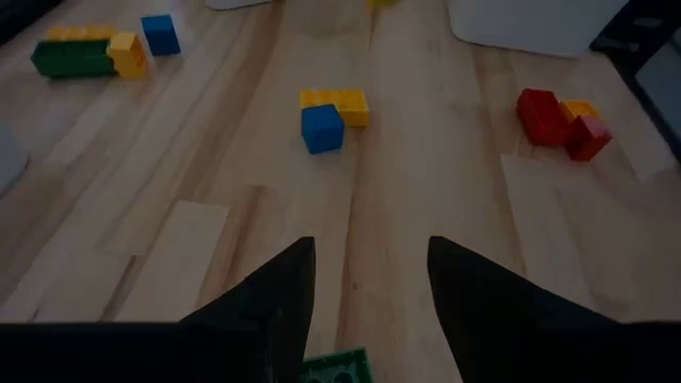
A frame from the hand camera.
> From the camera's view, which side of the green block located at (65, 59) should I push, right or left, to slide it toward the yellow block located at (576, 107)? Answer in JSON.
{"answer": "left"}
> Does the left side of the frame lie nearer to the red block located at (540, 113) than the right side does? Answer in JSON.
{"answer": "no"}
> From the camera's view, which of left or right makes the statement 'the red block located at (540, 113) lies to the ___ of the green block located at (65, 59)' true? Answer in JSON.
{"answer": "right"}
